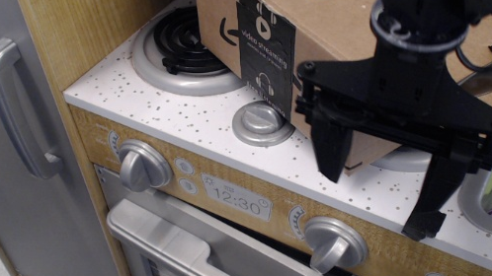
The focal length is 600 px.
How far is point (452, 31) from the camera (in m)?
0.238
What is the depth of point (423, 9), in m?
0.224
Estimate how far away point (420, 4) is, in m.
0.224
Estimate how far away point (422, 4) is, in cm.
22.3
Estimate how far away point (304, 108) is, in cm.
30.2
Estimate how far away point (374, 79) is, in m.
0.262
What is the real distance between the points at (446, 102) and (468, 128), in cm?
1.7
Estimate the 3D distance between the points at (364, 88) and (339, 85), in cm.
1.2
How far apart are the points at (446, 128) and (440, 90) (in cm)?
2.0
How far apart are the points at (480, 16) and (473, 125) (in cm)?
5.7
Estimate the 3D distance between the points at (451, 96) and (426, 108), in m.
0.021
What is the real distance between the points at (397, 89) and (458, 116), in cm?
3.2
